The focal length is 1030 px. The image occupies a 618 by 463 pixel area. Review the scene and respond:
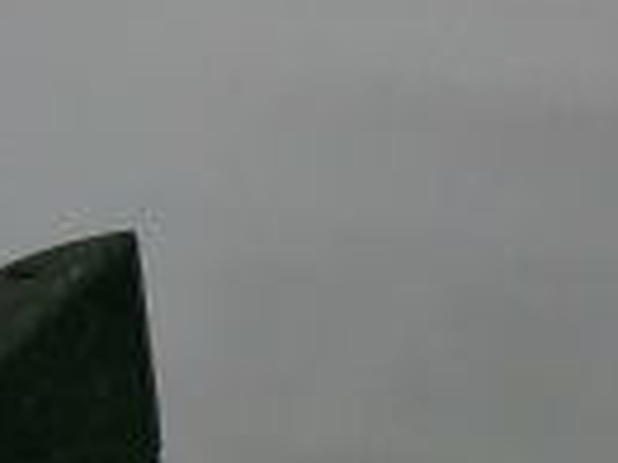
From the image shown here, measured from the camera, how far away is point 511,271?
0.453 ft

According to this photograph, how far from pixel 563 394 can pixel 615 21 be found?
0.233ft

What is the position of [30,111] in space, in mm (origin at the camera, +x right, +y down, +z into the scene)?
(-42, -19, 171)

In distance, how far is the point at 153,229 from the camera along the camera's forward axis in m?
0.153

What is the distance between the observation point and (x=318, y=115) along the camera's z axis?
0.162 metres

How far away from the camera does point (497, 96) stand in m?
0.159

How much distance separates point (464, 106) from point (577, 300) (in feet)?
0.129

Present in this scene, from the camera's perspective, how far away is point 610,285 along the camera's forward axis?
0.440 feet

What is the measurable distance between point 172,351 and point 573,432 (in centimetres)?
5.3

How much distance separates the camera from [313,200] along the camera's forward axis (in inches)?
5.96

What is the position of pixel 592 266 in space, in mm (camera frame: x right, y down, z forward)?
(39, 5, 137)

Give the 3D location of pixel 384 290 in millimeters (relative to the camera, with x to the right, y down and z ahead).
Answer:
(11, 8, 140)

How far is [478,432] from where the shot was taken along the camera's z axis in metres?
0.125

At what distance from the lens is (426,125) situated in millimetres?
157

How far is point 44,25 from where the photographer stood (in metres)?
0.184
